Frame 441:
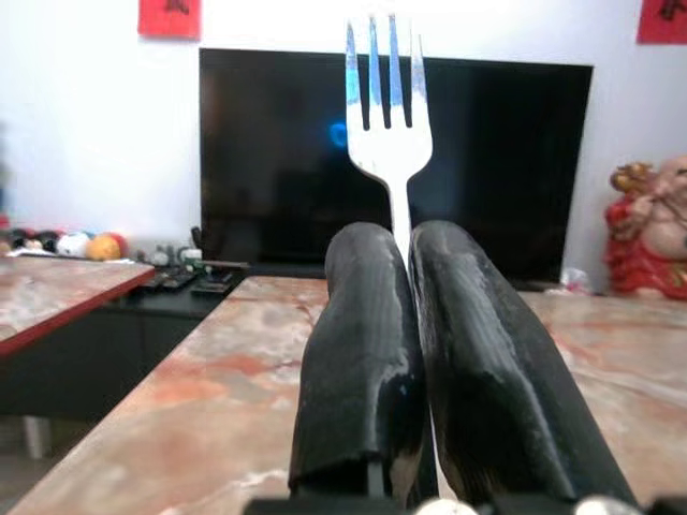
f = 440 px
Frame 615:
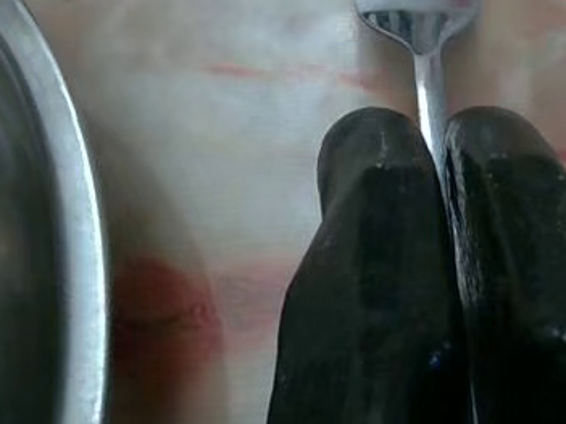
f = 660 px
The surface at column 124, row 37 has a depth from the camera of 5.4 inches.
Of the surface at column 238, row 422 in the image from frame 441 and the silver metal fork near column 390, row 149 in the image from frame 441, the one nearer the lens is the silver metal fork near column 390, row 149 in the image from frame 441.
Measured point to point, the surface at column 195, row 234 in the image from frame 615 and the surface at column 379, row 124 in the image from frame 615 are 1.5 inches apart.
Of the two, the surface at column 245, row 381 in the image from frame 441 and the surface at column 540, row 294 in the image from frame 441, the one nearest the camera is the surface at column 245, row 381 in the image from frame 441.
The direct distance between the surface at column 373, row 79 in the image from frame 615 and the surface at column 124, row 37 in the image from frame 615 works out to 2.1 inches.
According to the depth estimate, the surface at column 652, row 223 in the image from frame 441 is 46.6 inches from the camera.
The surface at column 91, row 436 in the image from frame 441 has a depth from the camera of 14.0 inches.
